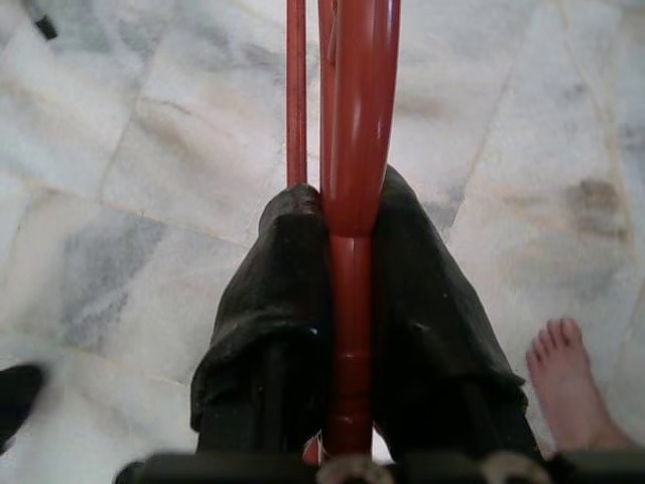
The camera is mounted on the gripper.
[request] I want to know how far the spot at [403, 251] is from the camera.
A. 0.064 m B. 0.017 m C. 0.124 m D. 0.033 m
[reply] A.
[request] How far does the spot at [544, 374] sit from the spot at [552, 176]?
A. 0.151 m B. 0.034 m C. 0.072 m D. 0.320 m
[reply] D.
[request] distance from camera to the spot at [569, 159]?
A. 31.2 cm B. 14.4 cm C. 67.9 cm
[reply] C.
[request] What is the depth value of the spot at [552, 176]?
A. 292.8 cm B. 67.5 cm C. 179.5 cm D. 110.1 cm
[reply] B.
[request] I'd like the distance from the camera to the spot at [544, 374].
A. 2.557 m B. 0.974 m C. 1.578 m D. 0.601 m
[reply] D.
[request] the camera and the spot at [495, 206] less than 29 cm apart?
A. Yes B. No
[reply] B.
